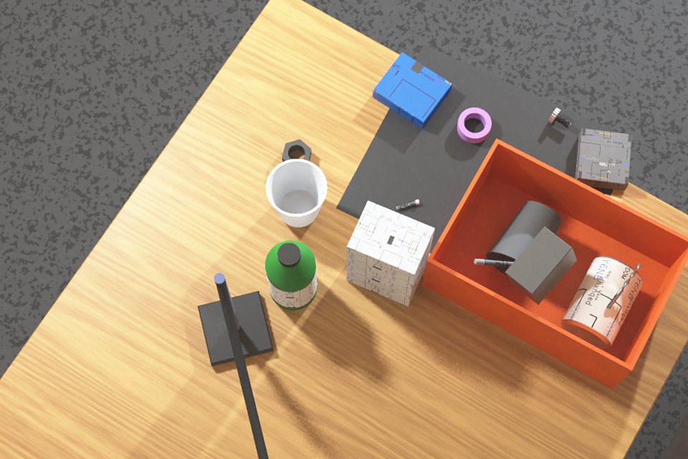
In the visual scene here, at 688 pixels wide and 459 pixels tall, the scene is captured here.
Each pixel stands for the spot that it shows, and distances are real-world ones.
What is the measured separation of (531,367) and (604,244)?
0.21 metres

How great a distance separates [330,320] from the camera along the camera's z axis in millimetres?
1784

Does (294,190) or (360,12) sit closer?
(294,190)

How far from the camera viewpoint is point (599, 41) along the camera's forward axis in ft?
8.95

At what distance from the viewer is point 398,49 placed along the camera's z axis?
2.72 meters

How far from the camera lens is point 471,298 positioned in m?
1.73

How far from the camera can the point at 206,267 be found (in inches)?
71.15

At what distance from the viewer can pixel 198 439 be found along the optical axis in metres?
1.73

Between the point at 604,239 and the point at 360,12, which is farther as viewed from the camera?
the point at 360,12

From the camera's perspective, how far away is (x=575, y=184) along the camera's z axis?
1.73m

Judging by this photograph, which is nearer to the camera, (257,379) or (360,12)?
(257,379)

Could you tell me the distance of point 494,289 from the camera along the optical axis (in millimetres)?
1795

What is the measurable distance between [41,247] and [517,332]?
1186 millimetres

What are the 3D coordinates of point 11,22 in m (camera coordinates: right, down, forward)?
(-0.715, -0.444, 2.736)

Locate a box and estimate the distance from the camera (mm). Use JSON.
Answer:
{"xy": [412, 90], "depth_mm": 1864}

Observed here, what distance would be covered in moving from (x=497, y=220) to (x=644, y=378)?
0.30 meters

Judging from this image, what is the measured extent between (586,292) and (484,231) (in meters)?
0.18

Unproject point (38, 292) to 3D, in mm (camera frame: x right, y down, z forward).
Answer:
(-612, 125, 2549)
